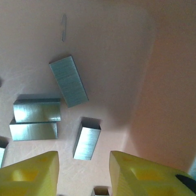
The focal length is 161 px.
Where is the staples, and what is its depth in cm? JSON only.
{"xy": [69, 81], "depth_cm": 8.6}
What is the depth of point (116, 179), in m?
0.076
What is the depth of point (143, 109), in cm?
9.6
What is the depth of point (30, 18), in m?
0.076
